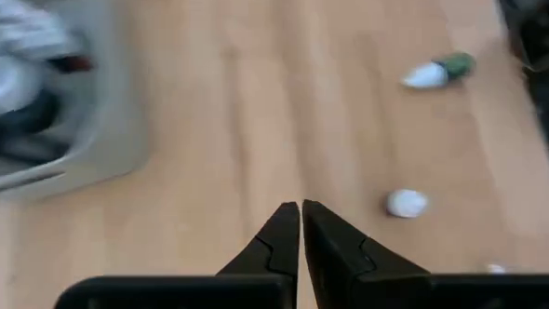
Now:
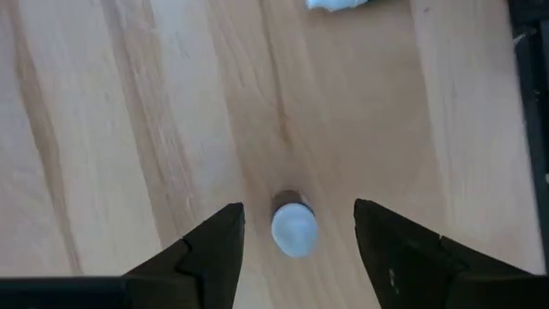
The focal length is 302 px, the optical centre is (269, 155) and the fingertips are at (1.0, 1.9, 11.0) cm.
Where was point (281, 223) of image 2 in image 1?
[396, 200]
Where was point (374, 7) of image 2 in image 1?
[443, 89]
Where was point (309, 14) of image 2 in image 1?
[404, 90]
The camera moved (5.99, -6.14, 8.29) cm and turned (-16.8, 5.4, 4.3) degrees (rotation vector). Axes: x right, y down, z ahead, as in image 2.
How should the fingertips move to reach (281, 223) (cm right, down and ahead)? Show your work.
Match in image 1: (396, 200)
Lens distortion: small
Corrected for the turn = (396, 200) rotated by (16.8, -5.4, -4.3) degrees = (364, 102)
Parallax in y = 102 - 223 = -121 px
Pixels from centre = 102 - 155 = -53 px
Depth = (focal length * move down - pixels from centre * move ahead) / parallax = (302 * (-6.14) - (-53) * 8.29) / (-121) = (-1854.28 - (-439.37)) / (-121) = -1414.91 / (-121) = 11.7 cm
Right of the camera = (x - centre x) * depth / focal length = (281 - 269) * 11.7 / 302 = 0.5 cm
Down from the camera = (y - centre y) * depth / focal length = (223 - 155) * 11.7 / 302 = 2.6 cm
From the fingertips = (right, down, depth) - fingertips = (0.5, 2.6, 11.7) - (1.0, 1.9, 11.0) = (-0.5, 0.7, 0.7) cm
Between the fingers? yes
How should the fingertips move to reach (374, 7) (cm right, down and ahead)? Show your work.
Match in image 1: (443, 89)
Lens distortion: small
Corrected for the turn = (443, 89) rotated by (16.8, -5.4, -4.3) degrees = (416, -20)
Parallax in x = 416 - 374 = 42 px
Pixels from centre = 416 - 269 = 147 px
Depth = (focal length * move right - pixels from centre * move ahead) / parallax = (302 * 5.99 - 147 * 8.29) / 42 = (1808.98 - 1218.63) / 42 = 590.35 / 42 = 14.1 cm
Right of the camera = (x - centre x) * depth / focal length = (374 - 269) * 14.1 / 302 = 4.9 cm
Down from the camera = (y - centre y) * depth / focal length = (7 - 155) * 14.1 / 302 = -6.9 cm
From the fingertips = (right, down, depth) - fingertips = (4.9, -6.9, 14.1) - (1.0, 1.9, 11.0) = (3.9, -8.8, 3.1) cm
Between the fingers? no
